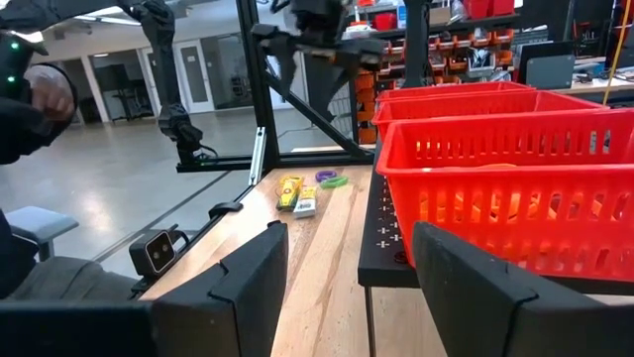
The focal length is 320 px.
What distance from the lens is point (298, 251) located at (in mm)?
466

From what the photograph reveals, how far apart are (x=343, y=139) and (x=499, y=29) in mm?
1910

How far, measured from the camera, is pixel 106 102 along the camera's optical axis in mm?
4534

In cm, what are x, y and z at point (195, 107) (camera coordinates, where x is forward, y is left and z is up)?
(456.6, 174.3, 102.3)

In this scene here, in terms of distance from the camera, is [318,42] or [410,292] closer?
[410,292]

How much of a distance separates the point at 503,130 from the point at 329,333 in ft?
0.789

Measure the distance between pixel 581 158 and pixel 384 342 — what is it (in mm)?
220

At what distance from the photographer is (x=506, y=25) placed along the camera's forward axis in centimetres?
205.7

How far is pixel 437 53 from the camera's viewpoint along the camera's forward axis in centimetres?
225.2

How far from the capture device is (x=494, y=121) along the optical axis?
223 millimetres

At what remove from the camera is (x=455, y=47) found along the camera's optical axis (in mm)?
2185

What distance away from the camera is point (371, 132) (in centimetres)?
320.2

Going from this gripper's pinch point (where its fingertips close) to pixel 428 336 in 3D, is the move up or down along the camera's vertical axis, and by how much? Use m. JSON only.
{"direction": "down", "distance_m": 0.129}

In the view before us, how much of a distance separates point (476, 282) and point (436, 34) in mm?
2519

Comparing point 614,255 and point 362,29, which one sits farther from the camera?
point 362,29

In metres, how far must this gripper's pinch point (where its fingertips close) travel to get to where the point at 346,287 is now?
0.295

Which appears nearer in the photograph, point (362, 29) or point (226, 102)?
point (362, 29)

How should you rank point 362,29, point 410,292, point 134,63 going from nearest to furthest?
point 410,292 < point 362,29 < point 134,63

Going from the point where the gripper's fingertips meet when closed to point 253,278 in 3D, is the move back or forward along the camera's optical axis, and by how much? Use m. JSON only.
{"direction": "back", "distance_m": 0.040}

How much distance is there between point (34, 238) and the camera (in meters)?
0.583

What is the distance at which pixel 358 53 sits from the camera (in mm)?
402

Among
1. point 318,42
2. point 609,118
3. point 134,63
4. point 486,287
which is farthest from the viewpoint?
point 134,63

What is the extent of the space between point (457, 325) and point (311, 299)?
308mm

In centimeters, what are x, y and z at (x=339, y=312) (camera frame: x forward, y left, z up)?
(34.4, -2.2, -14.1)

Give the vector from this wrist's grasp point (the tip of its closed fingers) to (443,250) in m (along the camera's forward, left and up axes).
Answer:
(-0.025, -0.022, 0.000)

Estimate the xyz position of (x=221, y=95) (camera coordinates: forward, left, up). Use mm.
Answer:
(4526, 1365, 1180)

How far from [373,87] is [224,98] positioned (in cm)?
242.3
